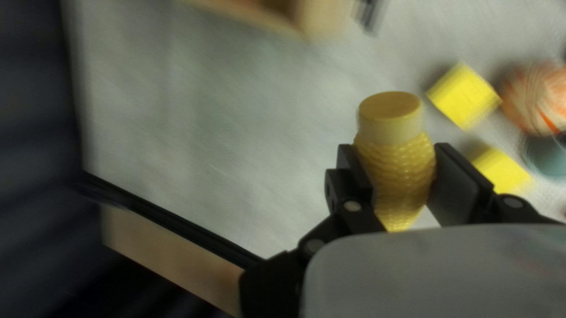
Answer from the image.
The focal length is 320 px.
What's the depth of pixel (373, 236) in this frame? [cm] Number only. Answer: 8.1
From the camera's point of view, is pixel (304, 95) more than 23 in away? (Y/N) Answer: N
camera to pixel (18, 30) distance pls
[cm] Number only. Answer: 48.5
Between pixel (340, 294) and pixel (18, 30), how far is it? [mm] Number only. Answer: 632
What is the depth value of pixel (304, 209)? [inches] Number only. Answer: 16.6
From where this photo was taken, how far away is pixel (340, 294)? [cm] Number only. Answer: 6.9
